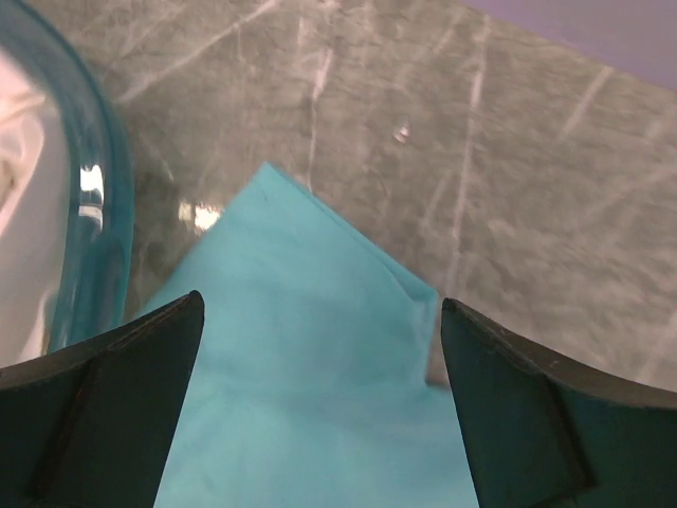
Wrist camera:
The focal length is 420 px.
How far should the end effector advance along its axis to be level with the teal cloth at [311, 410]? -> 0.9 cm
Left or right of the gripper: the teal cloth? -> left
